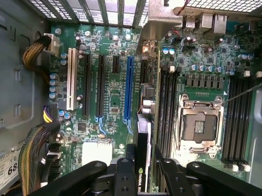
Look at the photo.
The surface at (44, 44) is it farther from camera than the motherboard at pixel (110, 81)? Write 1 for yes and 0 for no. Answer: 0
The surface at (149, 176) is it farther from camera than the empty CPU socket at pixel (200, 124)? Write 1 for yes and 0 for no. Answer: 0
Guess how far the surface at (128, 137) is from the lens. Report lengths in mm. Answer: 248 mm.
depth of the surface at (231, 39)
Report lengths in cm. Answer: Its depth is about 24.7 cm.
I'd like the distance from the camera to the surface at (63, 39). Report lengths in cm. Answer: The surface at (63, 39) sits about 22.8 cm away.
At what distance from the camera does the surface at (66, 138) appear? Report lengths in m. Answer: Somewhere near 0.241 m.
